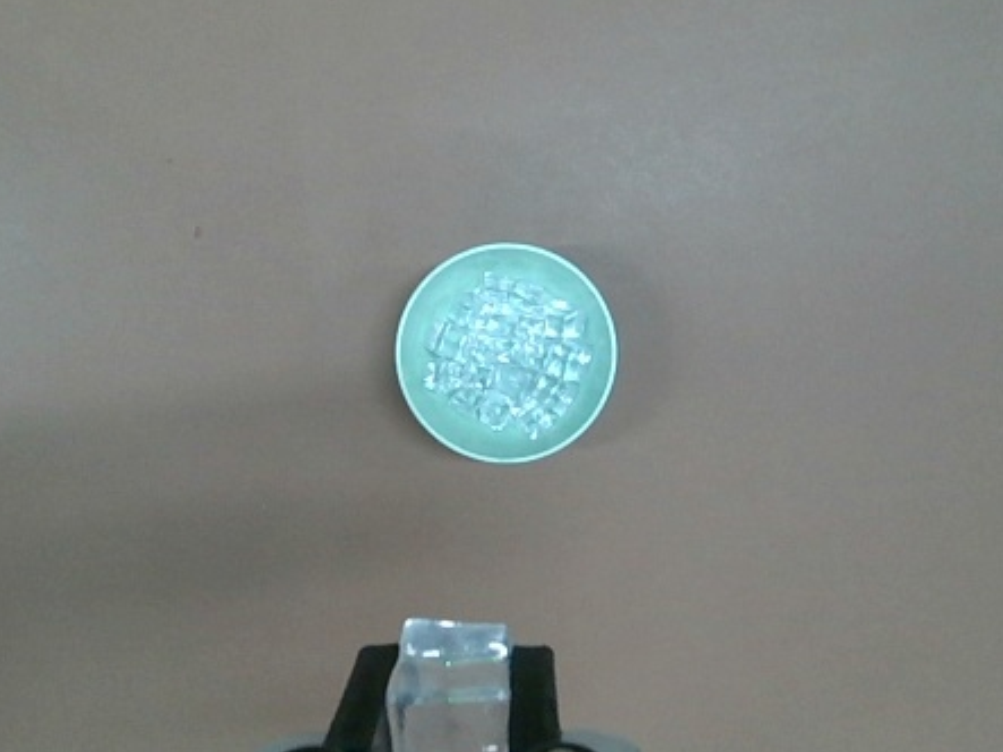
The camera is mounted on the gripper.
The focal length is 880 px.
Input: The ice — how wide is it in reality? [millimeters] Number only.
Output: 97
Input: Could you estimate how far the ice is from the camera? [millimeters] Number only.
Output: 561
